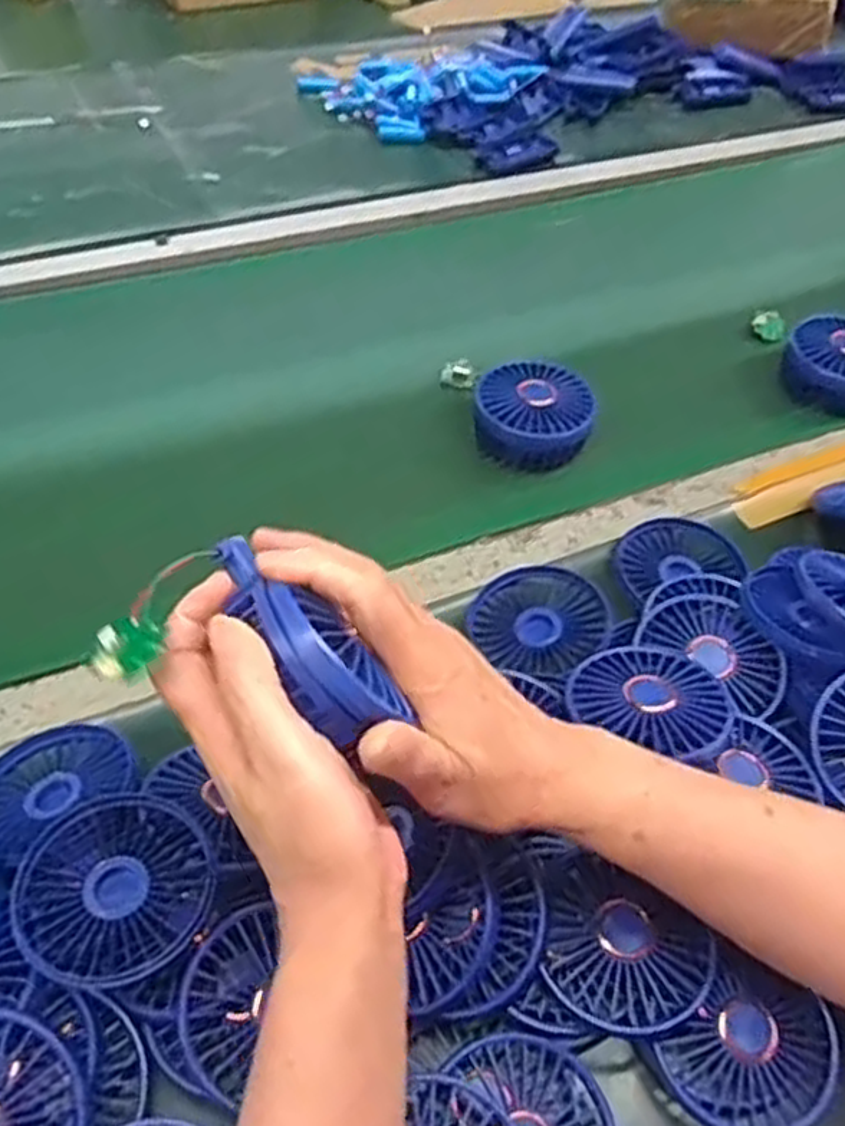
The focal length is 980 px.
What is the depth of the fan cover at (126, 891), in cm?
45.7
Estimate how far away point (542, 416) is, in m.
0.714
